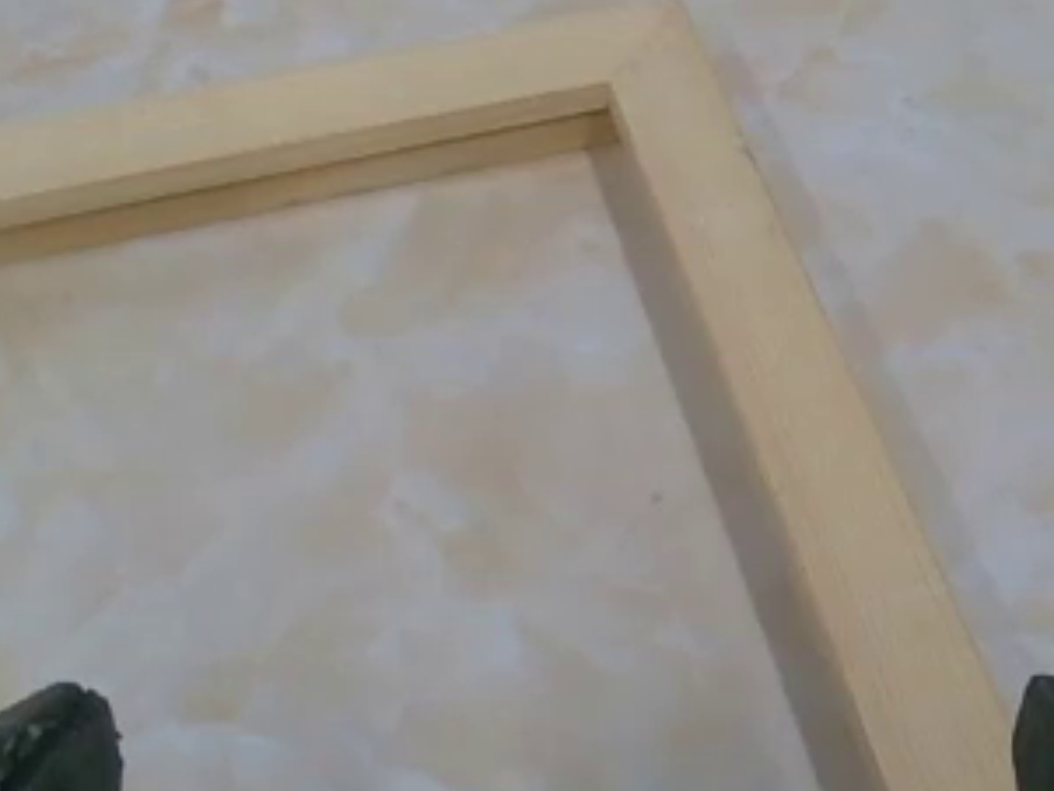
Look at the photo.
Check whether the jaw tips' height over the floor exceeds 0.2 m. No
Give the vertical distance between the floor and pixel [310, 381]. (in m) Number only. 0.000
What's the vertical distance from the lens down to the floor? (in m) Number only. 0.211
